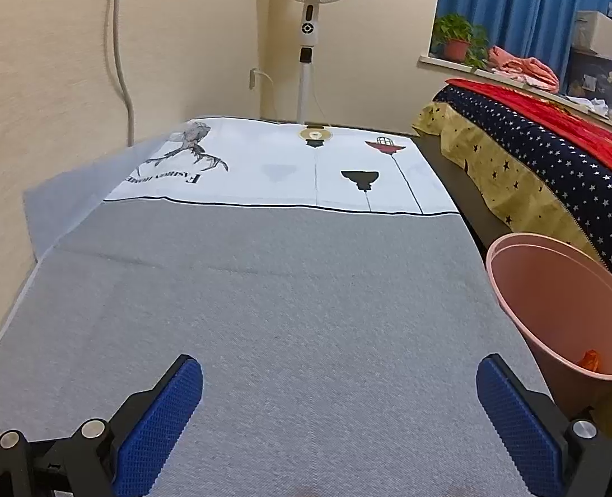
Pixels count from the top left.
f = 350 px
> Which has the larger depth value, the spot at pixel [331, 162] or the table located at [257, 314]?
spot at pixel [331, 162]
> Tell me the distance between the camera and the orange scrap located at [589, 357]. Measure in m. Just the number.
0.326
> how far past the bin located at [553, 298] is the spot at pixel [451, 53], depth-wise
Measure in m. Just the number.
1.165
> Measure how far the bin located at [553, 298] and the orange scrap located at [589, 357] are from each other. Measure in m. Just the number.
0.115
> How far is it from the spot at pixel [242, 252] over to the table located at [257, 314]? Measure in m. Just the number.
0.082
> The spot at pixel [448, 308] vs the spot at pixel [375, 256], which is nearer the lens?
spot at pixel [448, 308]
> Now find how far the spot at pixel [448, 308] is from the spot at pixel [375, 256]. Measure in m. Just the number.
0.092
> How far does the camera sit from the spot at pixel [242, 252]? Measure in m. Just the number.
0.333
